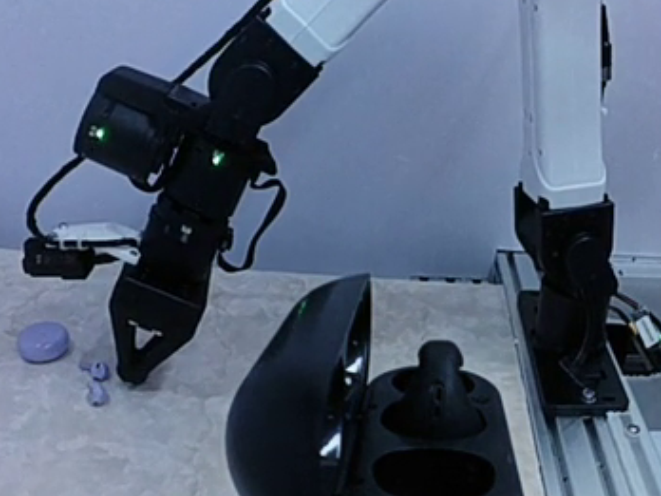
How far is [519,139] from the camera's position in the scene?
2.319 feet

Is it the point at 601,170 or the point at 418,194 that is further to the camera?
the point at 418,194

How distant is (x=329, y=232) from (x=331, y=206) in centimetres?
3.2

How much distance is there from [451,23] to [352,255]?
28.7 cm

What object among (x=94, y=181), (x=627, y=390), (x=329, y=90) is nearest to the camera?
(x=627, y=390)

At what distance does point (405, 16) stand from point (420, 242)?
25.6cm

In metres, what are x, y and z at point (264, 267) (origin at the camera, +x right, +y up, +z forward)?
(-0.079, -0.023, 0.804)

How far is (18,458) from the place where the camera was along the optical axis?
1.433 feet

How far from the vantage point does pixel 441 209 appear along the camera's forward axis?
2.456ft

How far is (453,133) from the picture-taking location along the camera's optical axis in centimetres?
71.5

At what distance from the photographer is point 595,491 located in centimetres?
40.2

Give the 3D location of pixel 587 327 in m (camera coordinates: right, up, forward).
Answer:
(0.211, -0.068, 0.523)

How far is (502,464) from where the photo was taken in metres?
0.08

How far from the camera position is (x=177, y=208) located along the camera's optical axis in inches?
18.06

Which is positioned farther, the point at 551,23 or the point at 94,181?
the point at 94,181

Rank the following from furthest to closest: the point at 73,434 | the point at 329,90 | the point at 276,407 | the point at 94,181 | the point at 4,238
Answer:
1. the point at 4,238
2. the point at 94,181
3. the point at 329,90
4. the point at 73,434
5. the point at 276,407

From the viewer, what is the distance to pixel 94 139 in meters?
0.43

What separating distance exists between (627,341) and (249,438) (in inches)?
22.71

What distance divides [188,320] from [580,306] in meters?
0.31

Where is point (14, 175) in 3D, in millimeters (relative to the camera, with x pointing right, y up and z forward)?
(-421, 90, 823)

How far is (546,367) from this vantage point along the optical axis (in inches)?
20.85

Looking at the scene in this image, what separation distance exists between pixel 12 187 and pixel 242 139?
1.763 ft

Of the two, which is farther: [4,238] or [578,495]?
[4,238]
